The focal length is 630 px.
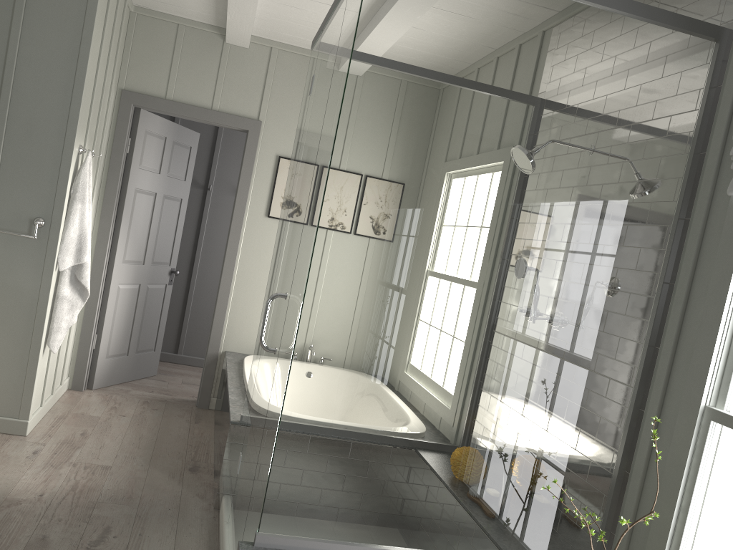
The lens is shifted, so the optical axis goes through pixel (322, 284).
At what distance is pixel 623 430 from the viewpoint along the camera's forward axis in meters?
2.16

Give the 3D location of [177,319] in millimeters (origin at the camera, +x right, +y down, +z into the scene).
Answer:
(-1371, 324, 6009)

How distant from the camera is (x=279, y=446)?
196 cm

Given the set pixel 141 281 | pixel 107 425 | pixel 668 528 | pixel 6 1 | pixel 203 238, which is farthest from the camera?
pixel 203 238

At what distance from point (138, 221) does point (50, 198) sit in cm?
128

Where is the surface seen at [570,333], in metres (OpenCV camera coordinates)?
(0.82, 0.16, 2.09)

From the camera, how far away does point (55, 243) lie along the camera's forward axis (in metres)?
3.55

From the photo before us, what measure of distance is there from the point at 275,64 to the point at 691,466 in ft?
12.4

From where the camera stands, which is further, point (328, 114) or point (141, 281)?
point (141, 281)

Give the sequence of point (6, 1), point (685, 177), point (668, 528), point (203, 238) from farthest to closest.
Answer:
point (203, 238) → point (6, 1) → point (685, 177) → point (668, 528)

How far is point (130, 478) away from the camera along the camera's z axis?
11.0ft

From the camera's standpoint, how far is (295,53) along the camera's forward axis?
15.3ft

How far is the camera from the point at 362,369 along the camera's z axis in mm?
1982

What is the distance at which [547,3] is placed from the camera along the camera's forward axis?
1957mm

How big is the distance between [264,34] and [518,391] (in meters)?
3.41

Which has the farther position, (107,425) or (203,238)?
(203,238)

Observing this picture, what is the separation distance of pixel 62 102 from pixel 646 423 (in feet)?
10.5

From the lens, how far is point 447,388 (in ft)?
6.68

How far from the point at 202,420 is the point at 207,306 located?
1724mm

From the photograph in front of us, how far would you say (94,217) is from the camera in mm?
4501

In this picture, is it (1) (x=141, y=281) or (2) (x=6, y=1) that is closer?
(2) (x=6, y=1)

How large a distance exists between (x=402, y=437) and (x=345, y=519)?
0.32 metres

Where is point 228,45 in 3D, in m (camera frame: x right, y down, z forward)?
(-0.67, -1.73, 4.57)
